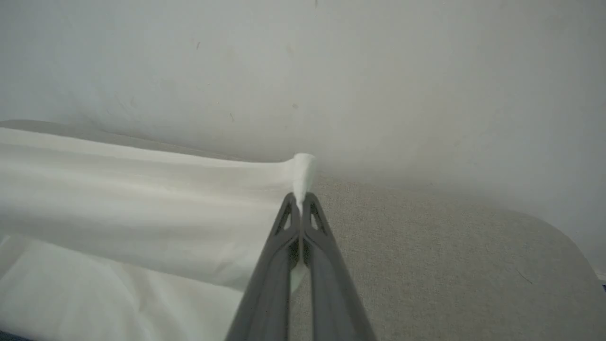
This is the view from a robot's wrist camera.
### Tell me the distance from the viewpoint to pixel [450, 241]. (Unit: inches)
Pixel [450, 241] has a depth from the camera of 11.1 in.

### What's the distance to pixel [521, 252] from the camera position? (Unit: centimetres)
The camera sees pixel [521, 252] at a depth of 28.0 cm.

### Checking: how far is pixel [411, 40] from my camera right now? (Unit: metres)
The range from the camera to pixel [411, 40] is 0.279 m.

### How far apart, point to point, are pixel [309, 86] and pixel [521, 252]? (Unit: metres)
A straight line from pixel [309, 86] to pixel [521, 252] would be 0.359 m long.

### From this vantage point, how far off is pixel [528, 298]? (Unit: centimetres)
The distance from the camera to pixel [528, 298] is 23.9 cm.

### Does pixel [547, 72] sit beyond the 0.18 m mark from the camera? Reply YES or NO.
YES.

